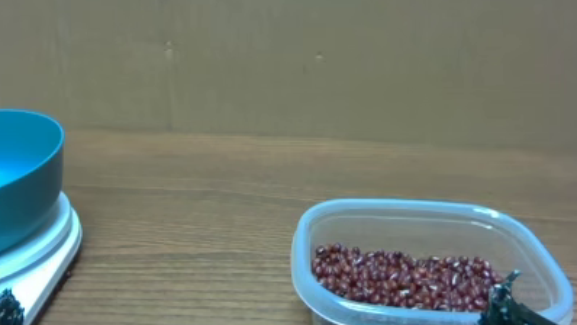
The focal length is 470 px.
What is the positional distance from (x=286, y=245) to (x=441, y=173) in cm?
23.0

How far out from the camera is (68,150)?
1.887ft

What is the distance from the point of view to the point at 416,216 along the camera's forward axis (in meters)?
0.351

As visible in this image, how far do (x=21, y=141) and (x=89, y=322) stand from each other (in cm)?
18.1

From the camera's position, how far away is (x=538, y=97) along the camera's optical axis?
59.9cm

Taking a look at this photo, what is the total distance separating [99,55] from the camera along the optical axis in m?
0.595

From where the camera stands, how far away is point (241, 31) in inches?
22.67

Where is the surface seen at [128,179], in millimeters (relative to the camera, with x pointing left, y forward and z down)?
(180, 517, 19)

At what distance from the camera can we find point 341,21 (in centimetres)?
56.7

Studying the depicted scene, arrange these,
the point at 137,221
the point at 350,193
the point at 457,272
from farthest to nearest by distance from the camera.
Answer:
1. the point at 350,193
2. the point at 137,221
3. the point at 457,272

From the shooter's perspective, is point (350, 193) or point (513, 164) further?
point (513, 164)

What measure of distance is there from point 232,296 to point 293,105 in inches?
12.33

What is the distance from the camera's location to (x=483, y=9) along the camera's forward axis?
555 millimetres

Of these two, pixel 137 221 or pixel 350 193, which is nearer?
pixel 137 221

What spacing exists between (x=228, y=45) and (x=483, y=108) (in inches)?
12.97

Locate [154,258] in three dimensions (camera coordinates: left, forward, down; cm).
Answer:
(11.4, 39.6, 8.2)

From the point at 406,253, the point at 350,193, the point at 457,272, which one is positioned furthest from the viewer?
the point at 350,193

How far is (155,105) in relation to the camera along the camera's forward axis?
0.623 metres

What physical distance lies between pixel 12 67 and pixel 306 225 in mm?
511

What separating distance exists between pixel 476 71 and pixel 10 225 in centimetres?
52.5

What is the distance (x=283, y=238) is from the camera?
430 millimetres

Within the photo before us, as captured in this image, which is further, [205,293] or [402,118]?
[402,118]

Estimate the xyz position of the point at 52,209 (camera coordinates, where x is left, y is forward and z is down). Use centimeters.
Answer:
(19.4, 37.4, 3.9)
